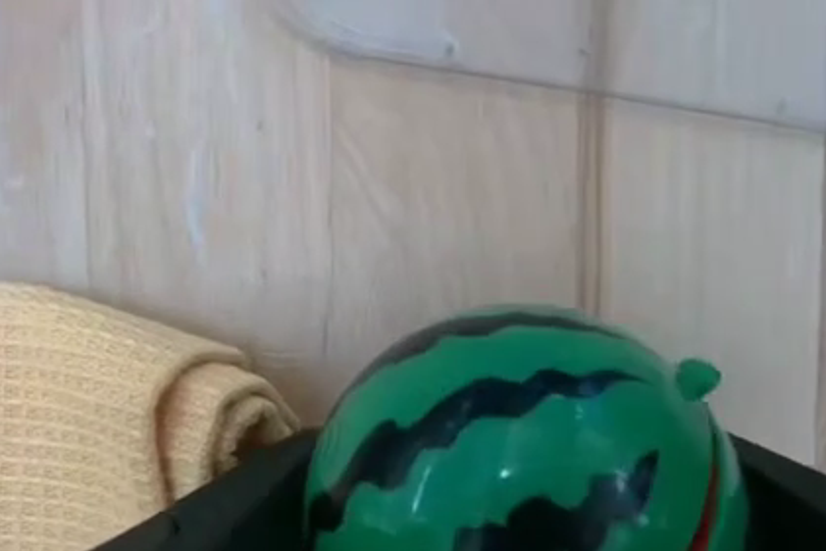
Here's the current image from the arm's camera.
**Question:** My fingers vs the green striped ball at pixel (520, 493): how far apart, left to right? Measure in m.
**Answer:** 0.004 m left

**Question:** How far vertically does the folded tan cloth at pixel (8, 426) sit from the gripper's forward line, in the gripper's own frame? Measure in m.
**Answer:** 0.007 m up

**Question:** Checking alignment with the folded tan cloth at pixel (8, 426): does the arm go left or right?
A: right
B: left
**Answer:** B

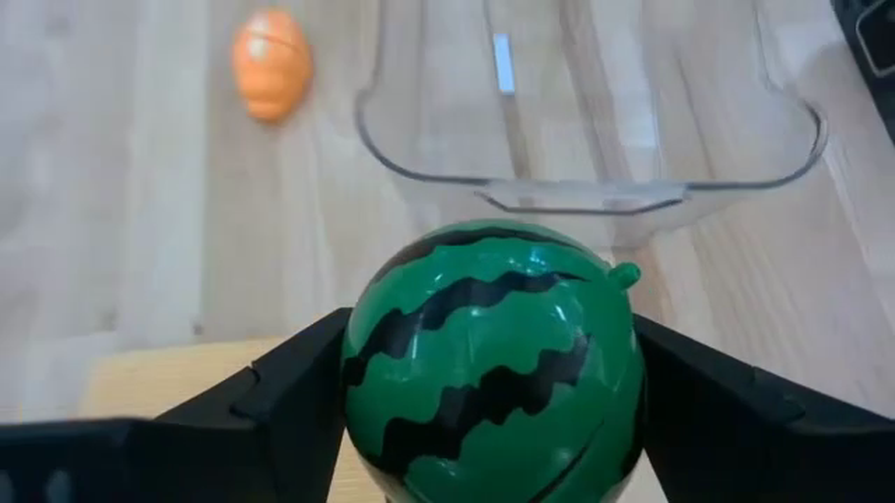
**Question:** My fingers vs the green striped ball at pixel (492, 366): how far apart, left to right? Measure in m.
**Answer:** 0.004 m left

